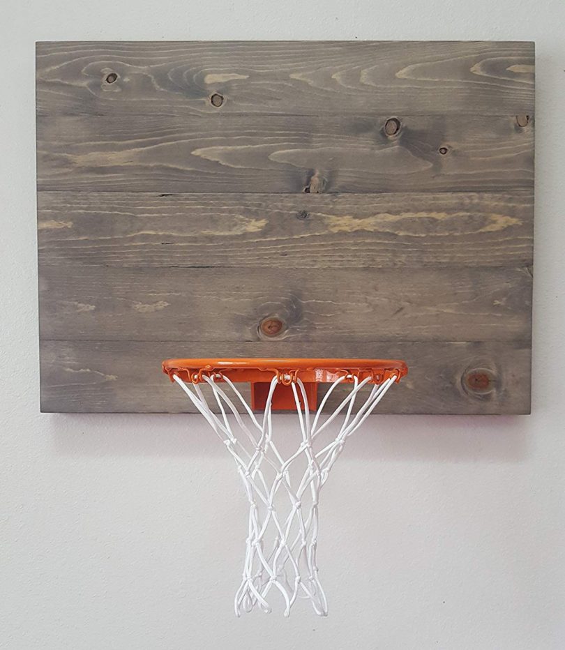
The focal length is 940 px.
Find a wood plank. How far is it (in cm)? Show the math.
Position in the image: (287, 76)
Edges: (40, 76), (531, 76)
Size in pixels = 531 − 40 = 491 px
Physical size ≈ 60.7 cm
Distance = focal length × physical size / size in pixels = 940 × 60.7 / 491 = 116.2 cm
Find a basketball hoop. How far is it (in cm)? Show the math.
Position in the image: (267, 461)
Edges: (284, 611), (288, 358)
Size in pixels = √((288 − 284)² + (611 − 358)²) = 253 px
Physical size ≈ 28.7 cm
Distance = focal length × physical size / size in pixels = 940 × 28.7 / 253 = 106.6 cm
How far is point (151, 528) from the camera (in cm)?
118.4
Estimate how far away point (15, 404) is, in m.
1.191
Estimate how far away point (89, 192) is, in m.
1.165
